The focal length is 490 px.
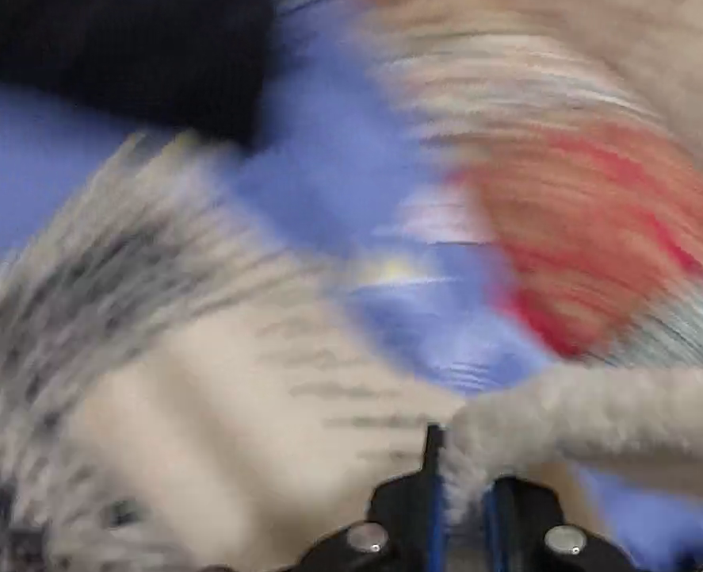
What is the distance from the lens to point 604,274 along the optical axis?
18.02 inches

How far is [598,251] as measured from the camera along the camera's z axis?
1.529 feet

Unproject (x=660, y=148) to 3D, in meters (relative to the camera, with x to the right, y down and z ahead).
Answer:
(0.435, -0.213, 0.589)

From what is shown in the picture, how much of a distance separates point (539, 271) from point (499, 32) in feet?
1.205

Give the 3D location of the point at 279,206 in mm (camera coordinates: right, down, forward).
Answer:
(-67, -72, 441)

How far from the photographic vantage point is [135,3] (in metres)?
0.410

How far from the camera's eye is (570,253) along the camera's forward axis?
0.470 m

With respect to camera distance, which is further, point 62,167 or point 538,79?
point 538,79

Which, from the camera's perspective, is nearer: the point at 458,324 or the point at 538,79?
the point at 458,324

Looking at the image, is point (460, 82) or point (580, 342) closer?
point (580, 342)

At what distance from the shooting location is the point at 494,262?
461 mm

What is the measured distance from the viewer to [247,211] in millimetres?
416

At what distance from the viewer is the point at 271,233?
0.411m

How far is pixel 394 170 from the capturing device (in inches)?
19.74

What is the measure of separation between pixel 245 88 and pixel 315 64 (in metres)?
0.169

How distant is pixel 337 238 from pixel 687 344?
370 millimetres

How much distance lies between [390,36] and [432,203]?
0.273 metres

